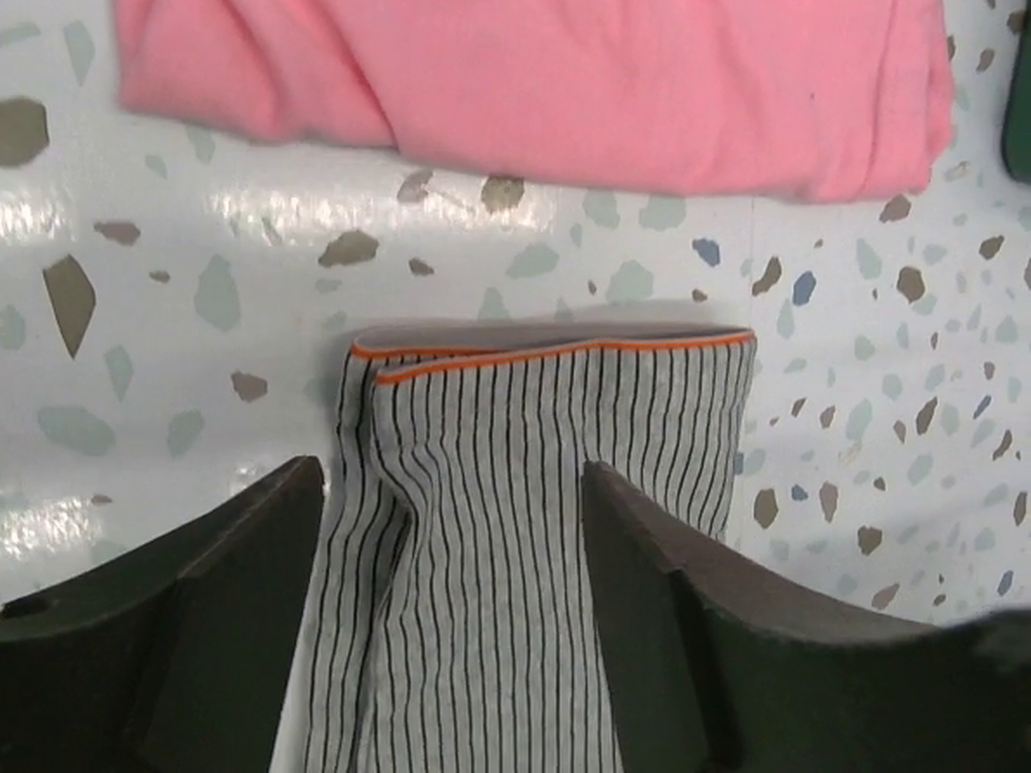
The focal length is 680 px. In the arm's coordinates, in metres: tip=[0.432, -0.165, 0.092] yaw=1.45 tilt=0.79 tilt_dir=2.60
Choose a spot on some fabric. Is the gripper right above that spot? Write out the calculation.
Fabric: pixel (678, 66)
Spot straight below the gripper: (379, 417)
Offset right in the image ~ 0.112 m
Offset up in the image ~ 0.117 m
Image right, in the arm's axes = (cos(yaw), sin(yaw)) = (cos(1.45), sin(1.45)) = (0.121, 0.993)
Image up, in the arm's axes = (-sin(yaw), cos(yaw)) = (-0.993, 0.121)
Move = offset right * image right + offset up * image up = 0.112 * (0.121, 0.993) + 0.117 * (-0.993, 0.121) = (-0.103, 0.125) m
Goal = tip + move = (0.432, -0.165) + (-0.103, 0.125) = (0.329, -0.040) m
Distance to move = sqrt((-0.103)**2 + 0.125**2) = 0.162 m
Lined up (within 0.02 m)? 0.162 >= 0.02, so no
